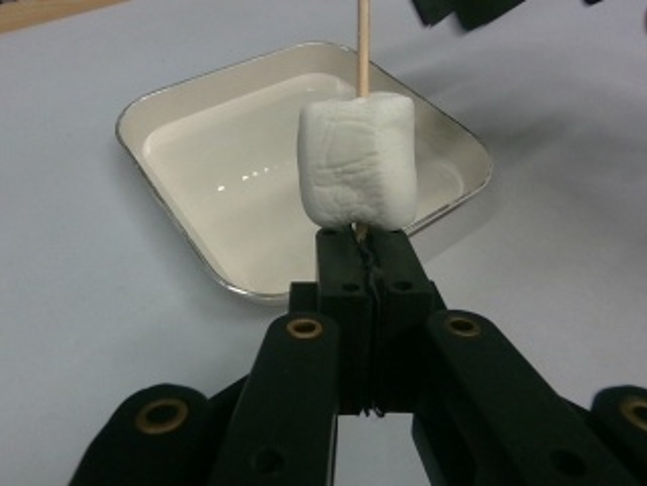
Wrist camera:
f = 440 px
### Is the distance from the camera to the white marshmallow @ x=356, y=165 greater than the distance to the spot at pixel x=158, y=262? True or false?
False.

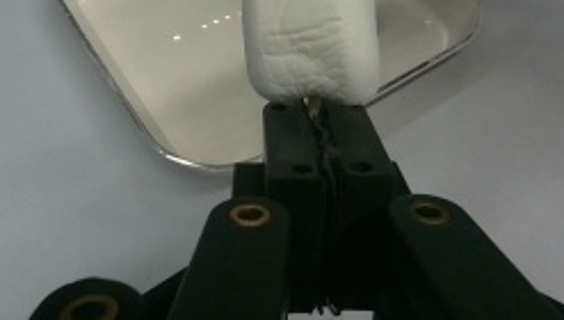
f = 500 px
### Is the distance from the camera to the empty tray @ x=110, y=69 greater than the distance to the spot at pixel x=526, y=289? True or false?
True.

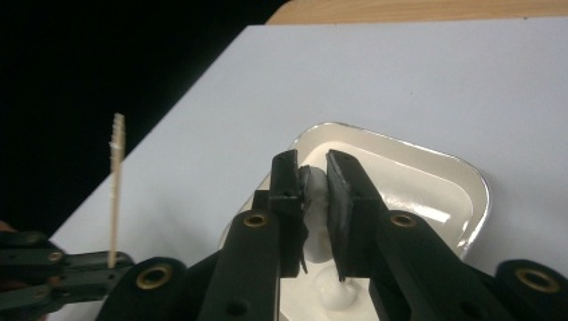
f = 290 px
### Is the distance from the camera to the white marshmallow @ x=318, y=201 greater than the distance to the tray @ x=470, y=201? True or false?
False.

